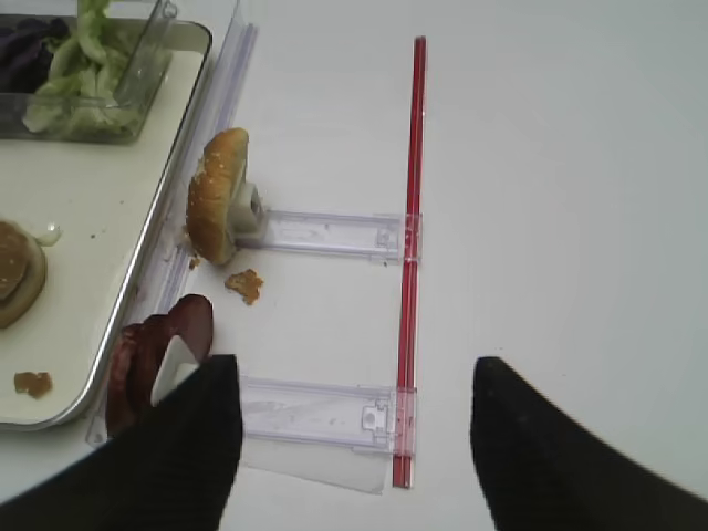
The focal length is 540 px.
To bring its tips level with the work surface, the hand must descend 8 in.
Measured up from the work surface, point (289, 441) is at 0 in.
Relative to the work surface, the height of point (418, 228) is 0 in.
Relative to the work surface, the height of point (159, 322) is 2 in.
